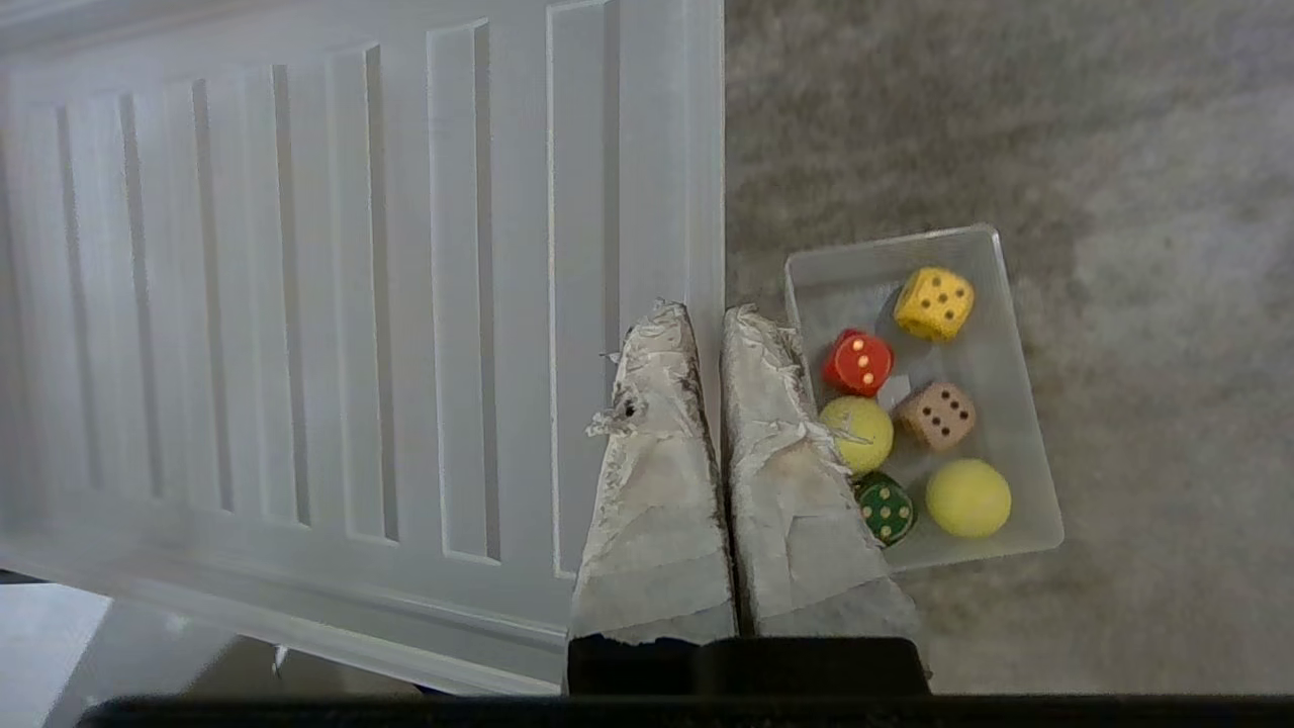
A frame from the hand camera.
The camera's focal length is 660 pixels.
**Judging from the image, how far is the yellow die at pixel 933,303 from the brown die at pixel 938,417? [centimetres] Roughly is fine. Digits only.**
10

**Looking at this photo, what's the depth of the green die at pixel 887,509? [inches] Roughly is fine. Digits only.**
21

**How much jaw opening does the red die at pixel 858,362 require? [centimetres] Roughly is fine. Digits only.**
5

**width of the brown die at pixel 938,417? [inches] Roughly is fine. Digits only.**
2

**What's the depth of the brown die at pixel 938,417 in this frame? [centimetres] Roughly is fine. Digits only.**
55

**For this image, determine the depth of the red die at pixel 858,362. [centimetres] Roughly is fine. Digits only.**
56

